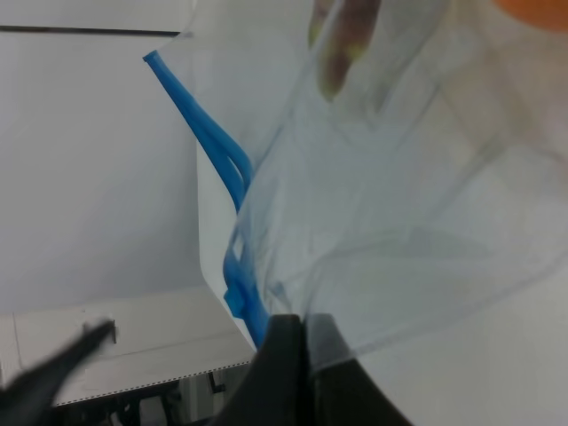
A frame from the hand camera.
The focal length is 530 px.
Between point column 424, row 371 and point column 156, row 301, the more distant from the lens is point column 156, row 301.
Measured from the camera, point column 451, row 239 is 0.301 m away.
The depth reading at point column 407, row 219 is 0.334 m.
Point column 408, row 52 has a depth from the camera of 0.311 m.
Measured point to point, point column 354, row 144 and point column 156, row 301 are 0.743 m apart.
